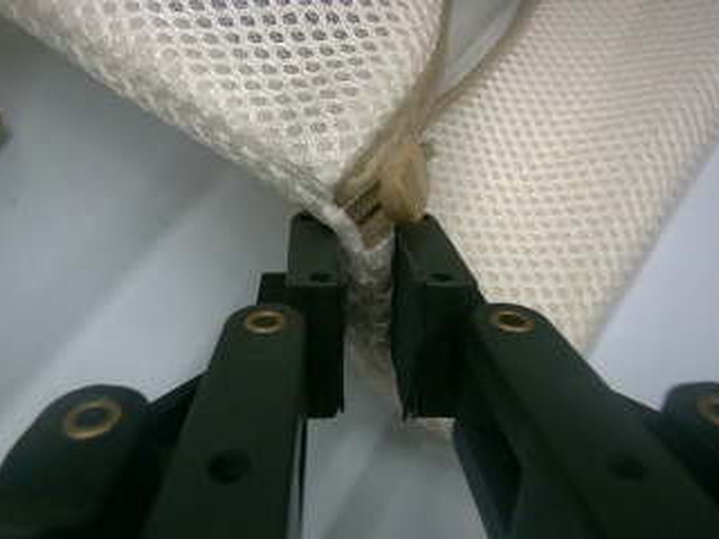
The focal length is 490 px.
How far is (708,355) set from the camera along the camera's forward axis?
0.413ft

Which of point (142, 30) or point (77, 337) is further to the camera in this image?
point (77, 337)

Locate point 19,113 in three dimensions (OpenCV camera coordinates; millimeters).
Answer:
(-99, -46, 134)

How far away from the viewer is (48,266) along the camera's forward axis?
4.54 inches

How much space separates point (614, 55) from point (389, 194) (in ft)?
0.36

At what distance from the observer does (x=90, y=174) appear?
0.13m

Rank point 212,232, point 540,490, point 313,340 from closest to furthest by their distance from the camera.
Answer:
point 540,490, point 313,340, point 212,232

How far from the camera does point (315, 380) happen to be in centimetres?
7.4

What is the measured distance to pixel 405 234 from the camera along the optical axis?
3.38 inches

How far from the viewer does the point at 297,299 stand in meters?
0.07

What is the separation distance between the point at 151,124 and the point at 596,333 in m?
0.13

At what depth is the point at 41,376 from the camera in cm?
10.4

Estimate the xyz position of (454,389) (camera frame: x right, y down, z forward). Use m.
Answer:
(0.014, 0.018, 0.074)

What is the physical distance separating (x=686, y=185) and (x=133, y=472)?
0.16m

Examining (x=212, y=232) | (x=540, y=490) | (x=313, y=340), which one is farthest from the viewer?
(x=212, y=232)

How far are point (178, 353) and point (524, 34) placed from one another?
5.37 inches

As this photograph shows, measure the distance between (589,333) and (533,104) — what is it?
0.218 ft

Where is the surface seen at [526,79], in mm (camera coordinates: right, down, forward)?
(48, -55, 143)

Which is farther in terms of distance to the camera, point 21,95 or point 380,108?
point 21,95

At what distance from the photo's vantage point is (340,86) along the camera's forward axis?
0.09 metres

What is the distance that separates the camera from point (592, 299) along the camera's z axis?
4.47 inches

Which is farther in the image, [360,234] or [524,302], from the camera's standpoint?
[524,302]
